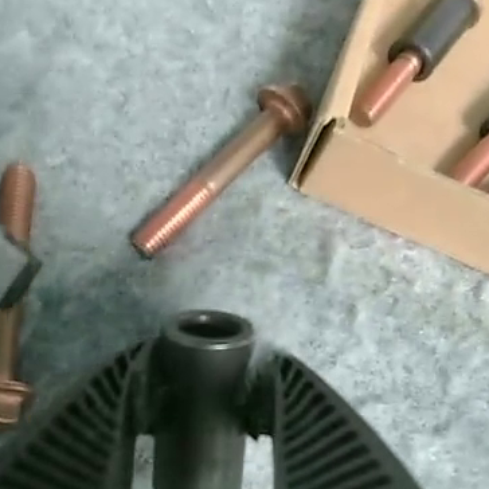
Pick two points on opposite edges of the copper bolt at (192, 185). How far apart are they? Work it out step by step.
Real span: about 7.6 cm
Opposite edges: (130, 239), (303, 91)
Apparent span = sqrt((303 - 130)^2 + (239 - 91)^2) = 228 px
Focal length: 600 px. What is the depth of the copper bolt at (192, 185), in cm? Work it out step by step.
Depth = focal length * real span / apparent span = 600 * 7.6 / 228 = 20.0 cm
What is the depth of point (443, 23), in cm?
22.1
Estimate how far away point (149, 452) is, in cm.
15.6
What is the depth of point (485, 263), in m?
0.198
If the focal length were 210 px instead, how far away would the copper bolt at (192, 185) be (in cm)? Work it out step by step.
Depth = focal length * real span / apparent span = 210 * 7.6 / 228 = 7.0 cm
